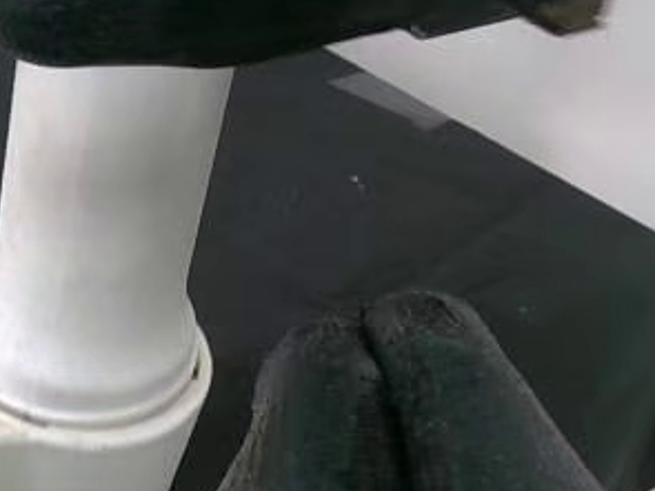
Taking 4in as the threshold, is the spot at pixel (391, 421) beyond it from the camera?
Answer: no
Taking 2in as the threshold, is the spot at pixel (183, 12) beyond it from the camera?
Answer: yes
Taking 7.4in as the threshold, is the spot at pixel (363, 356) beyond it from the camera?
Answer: no
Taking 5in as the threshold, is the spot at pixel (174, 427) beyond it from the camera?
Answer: yes
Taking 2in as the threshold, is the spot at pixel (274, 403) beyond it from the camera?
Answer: yes
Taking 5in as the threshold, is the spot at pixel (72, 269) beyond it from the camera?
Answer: yes
